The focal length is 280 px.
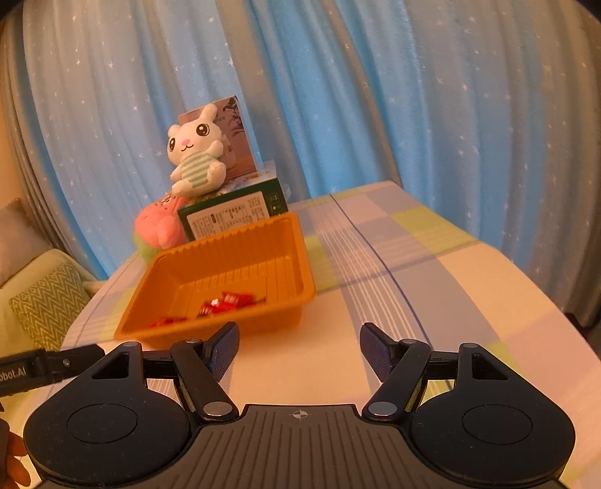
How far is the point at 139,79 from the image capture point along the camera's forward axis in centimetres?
69.0

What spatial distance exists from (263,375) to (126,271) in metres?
0.568

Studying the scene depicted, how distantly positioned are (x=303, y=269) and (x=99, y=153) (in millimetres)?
1098

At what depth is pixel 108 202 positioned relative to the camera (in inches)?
40.31

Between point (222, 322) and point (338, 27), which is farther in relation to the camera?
point (338, 27)

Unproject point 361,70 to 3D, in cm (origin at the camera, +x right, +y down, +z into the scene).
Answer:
(15.2, -46.4, 56.6)

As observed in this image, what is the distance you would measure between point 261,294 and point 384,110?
22.85 inches

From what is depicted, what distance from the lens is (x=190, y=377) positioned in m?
0.070

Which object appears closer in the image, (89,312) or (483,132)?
(89,312)

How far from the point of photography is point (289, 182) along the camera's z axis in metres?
0.764

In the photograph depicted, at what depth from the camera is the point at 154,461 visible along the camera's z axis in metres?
0.037

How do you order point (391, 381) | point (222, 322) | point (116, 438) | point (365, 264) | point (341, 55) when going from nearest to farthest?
point (116, 438)
point (391, 381)
point (222, 322)
point (365, 264)
point (341, 55)

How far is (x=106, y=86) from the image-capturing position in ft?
2.229

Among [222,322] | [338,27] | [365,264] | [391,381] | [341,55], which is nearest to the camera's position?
[391,381]

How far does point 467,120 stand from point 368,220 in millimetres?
441

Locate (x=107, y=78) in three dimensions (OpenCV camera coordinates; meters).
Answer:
(-0.675, -0.637, 0.661)

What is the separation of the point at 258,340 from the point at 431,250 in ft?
0.936

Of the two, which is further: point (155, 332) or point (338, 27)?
point (338, 27)

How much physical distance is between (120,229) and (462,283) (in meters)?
1.306

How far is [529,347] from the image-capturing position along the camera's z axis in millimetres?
208

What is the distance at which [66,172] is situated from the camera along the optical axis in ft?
3.169

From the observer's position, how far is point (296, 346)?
1.042 feet

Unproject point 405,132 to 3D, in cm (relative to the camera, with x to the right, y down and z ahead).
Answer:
(29.8, -35.7, 69.7)
